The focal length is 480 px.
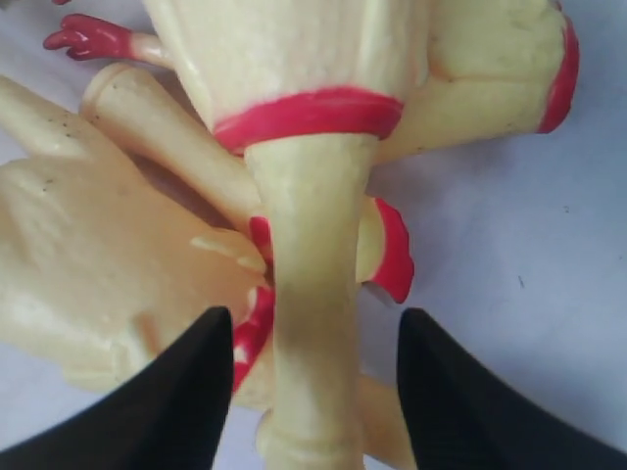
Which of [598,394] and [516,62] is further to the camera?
[598,394]

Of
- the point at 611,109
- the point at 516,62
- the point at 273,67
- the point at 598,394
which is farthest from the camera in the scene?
the point at 611,109

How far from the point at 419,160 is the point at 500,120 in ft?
0.200

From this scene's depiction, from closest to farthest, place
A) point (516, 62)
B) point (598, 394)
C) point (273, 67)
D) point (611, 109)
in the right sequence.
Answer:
point (273, 67) < point (516, 62) < point (598, 394) < point (611, 109)

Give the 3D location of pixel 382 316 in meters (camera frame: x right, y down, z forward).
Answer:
(0.033, 0.048, 0.224)

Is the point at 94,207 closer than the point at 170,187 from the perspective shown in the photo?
Yes

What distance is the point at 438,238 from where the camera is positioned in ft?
0.747

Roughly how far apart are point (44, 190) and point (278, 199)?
0.305ft

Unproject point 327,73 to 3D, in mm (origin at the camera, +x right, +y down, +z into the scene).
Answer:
(4, -34, 119)

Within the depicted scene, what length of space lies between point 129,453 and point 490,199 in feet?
0.663

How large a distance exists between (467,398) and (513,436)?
0.011 m

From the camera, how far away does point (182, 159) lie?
0.211 m

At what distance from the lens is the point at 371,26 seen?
0.393ft

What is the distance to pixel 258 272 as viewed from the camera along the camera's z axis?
0.635 feet

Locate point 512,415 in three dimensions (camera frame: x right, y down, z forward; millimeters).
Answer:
(30, 30, 73)

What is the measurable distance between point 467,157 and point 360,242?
0.245ft

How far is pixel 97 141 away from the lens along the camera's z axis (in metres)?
0.194

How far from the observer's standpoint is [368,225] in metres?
0.203

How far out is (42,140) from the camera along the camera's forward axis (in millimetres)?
184

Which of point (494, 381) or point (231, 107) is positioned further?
point (231, 107)

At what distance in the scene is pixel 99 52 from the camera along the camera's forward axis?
23.0 centimetres

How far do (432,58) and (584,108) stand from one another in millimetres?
116

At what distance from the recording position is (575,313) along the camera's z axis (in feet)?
0.710
